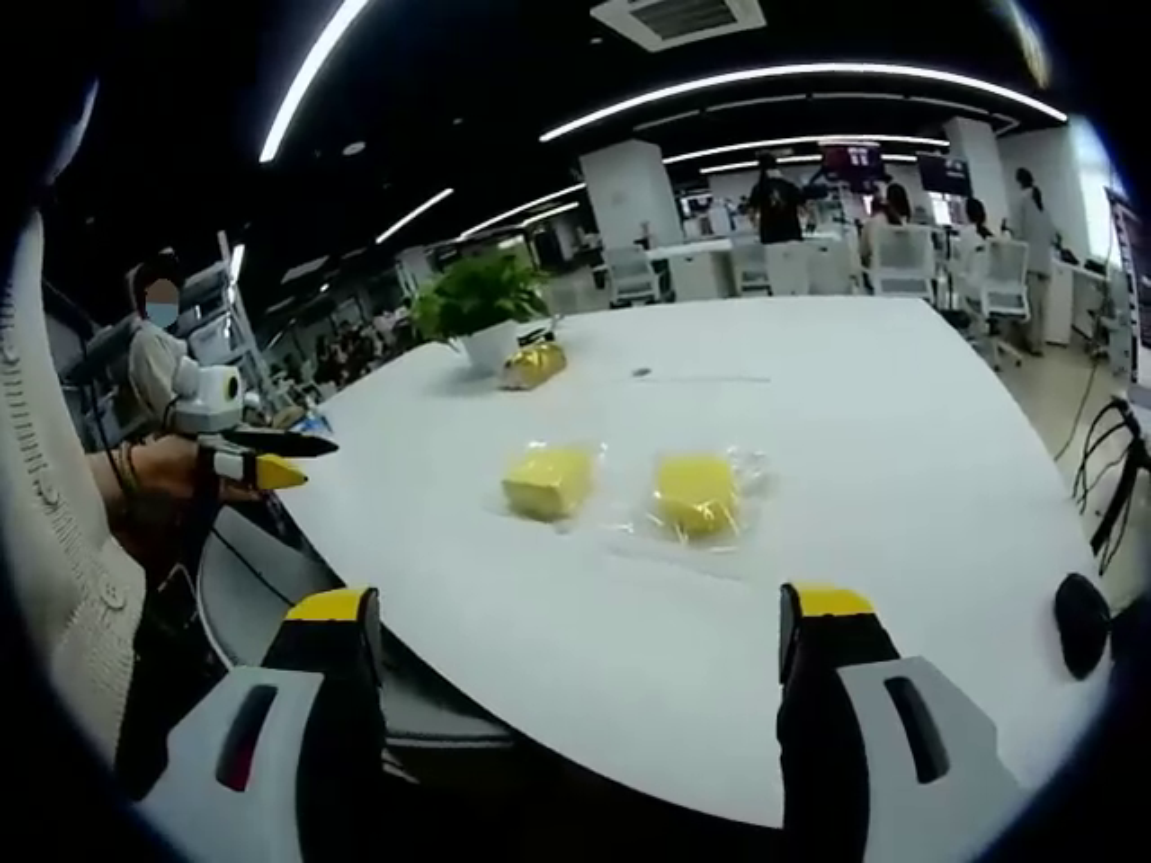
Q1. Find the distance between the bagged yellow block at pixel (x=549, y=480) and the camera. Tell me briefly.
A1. Around 408 mm.

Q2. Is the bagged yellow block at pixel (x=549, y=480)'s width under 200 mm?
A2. Yes.

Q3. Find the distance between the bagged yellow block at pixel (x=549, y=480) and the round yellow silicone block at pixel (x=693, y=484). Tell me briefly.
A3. 154 mm

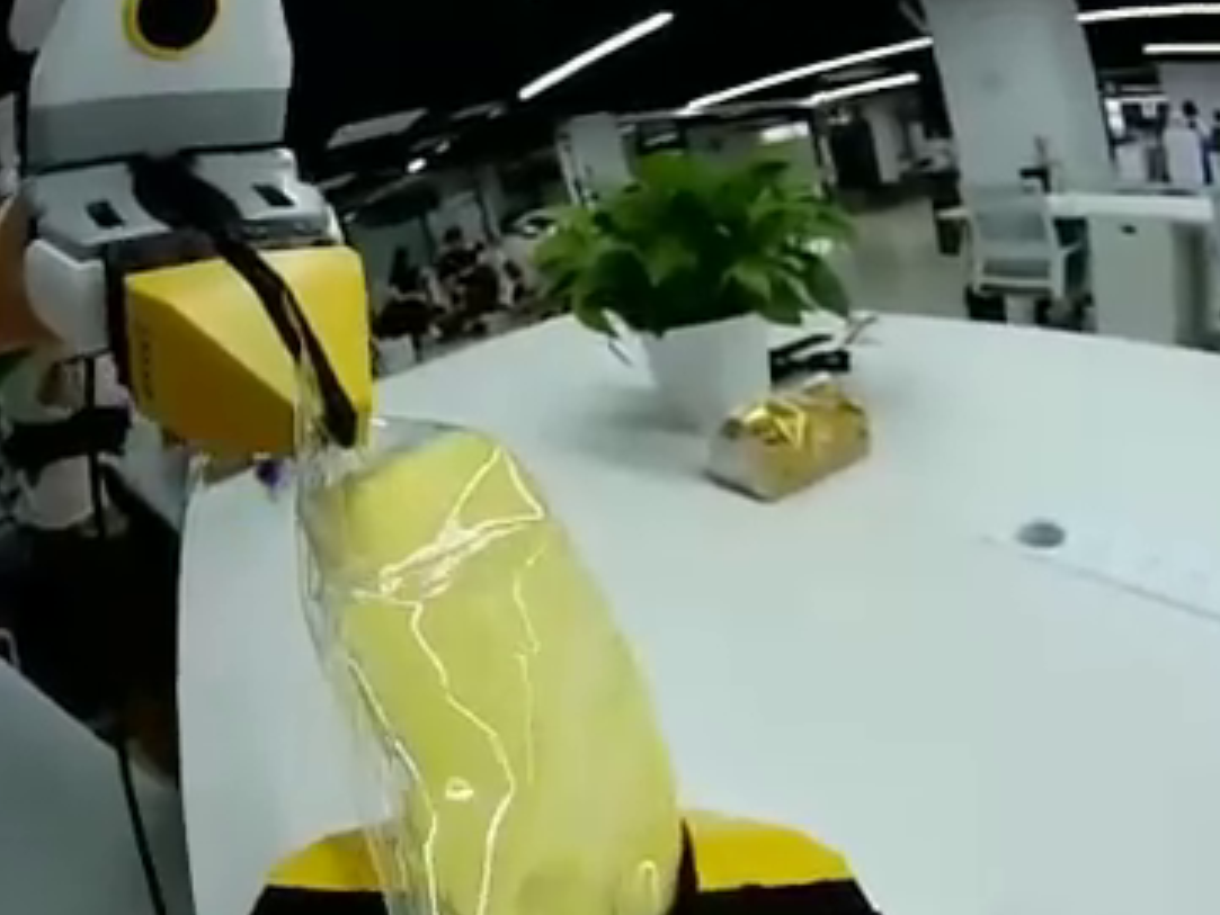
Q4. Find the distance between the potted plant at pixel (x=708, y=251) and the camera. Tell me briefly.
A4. Around 706 mm.

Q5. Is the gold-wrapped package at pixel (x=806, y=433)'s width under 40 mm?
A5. No.

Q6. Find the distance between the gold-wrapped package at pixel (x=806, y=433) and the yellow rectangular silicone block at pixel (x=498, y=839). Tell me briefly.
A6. 582 mm

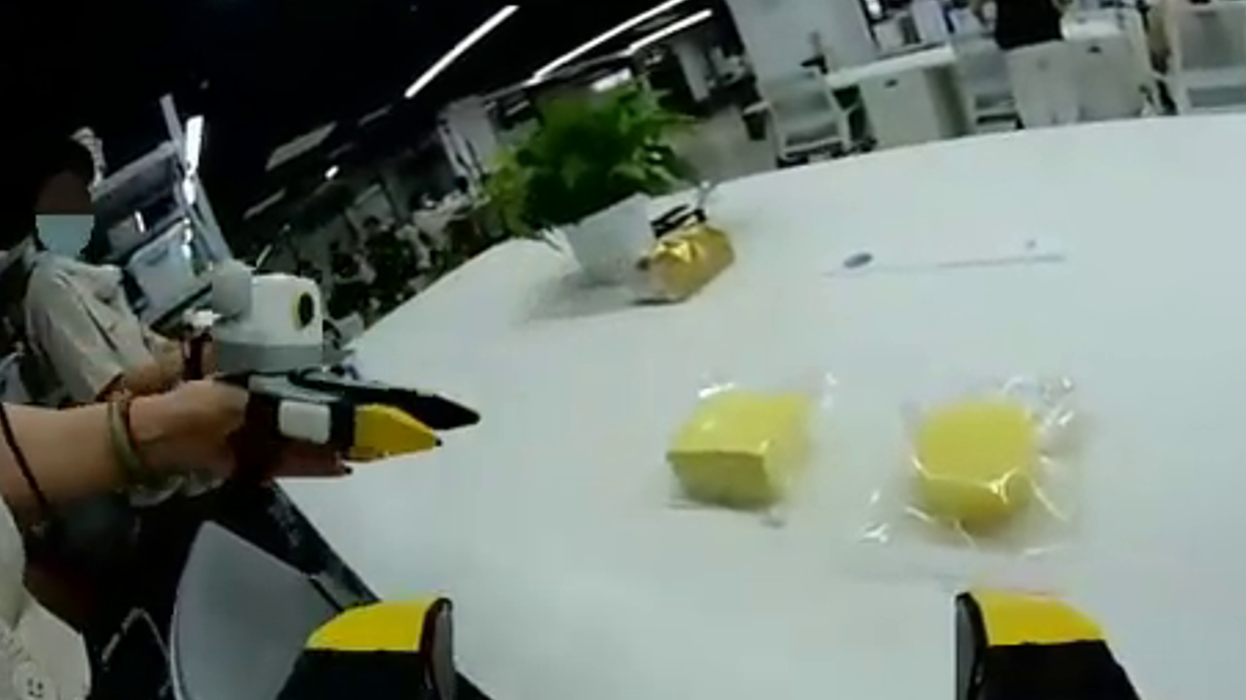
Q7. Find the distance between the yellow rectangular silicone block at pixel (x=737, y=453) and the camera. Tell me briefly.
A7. Around 379 mm.

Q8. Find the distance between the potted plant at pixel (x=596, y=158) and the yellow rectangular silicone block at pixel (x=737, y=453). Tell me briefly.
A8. 647 mm

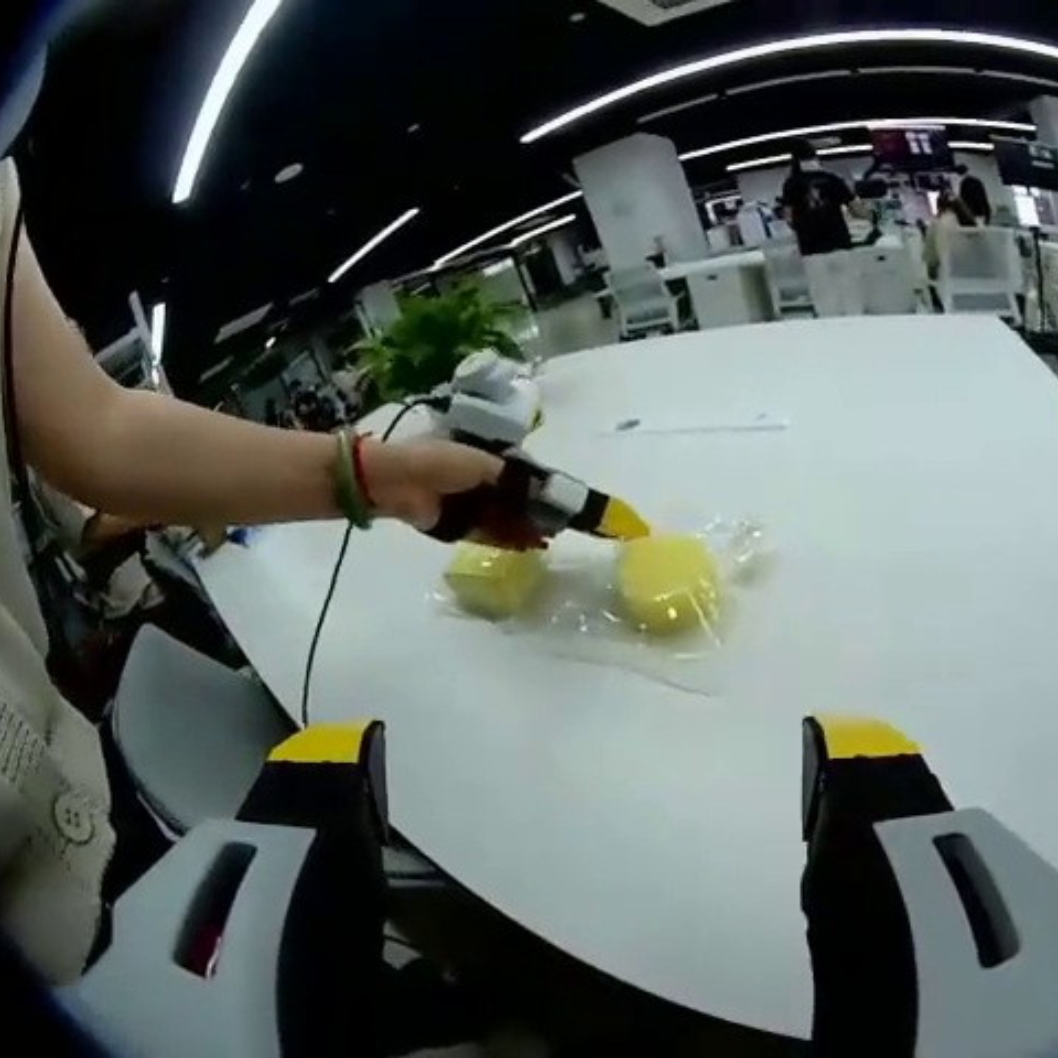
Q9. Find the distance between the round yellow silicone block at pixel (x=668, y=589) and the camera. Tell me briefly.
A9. Around 317 mm.

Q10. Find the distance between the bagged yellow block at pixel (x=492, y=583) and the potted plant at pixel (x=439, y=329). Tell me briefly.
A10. 669 mm

